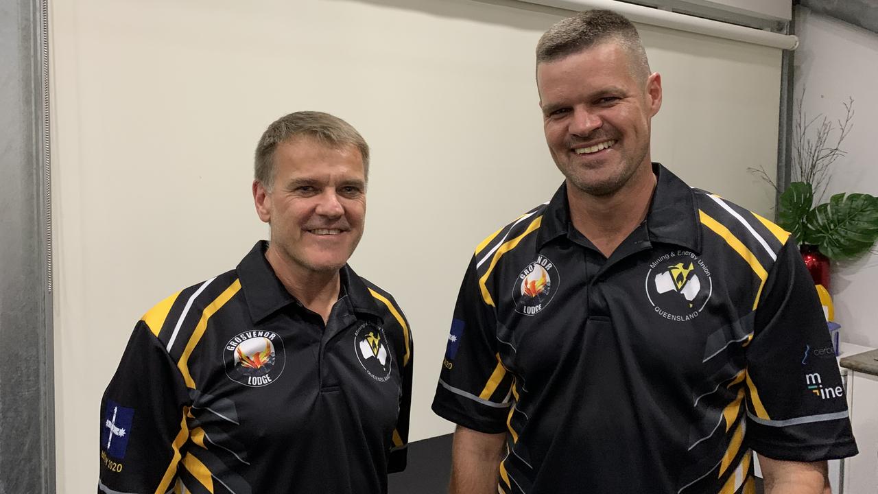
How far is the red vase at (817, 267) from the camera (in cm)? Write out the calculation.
Opposite edges: (807, 244), (828, 290)
Physical size ≈ 24.4 cm
Size in pixels = √((828 - 807)² + (290 - 244)²) = 51 px
Focal length ≈ 710 px
Distance from the camera = focal length × physical size / size in pixels = 710 × 24.4 / 51 = 339.7 cm
